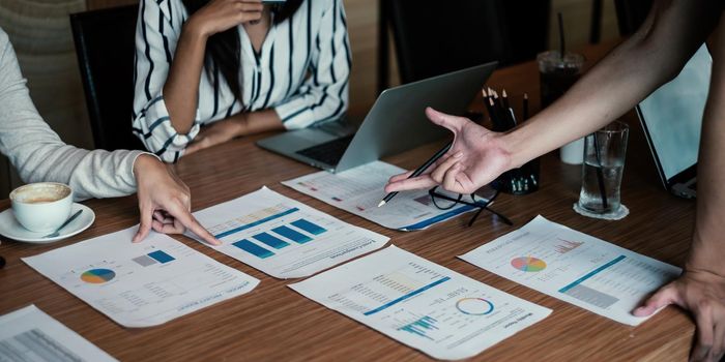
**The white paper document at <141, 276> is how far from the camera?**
Depth: 1.76 m.

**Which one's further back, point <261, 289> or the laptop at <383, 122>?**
The laptop at <383, 122> is more distant.

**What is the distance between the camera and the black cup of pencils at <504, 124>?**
Around 2.02 m.

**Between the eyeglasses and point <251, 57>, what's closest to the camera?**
The eyeglasses is nearer the lens.

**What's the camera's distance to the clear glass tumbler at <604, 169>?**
Maybe 1.95 m.

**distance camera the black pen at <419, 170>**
The black pen at <419, 170> sits about 1.95 m away.

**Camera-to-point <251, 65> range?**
Maybe 2.31 m.

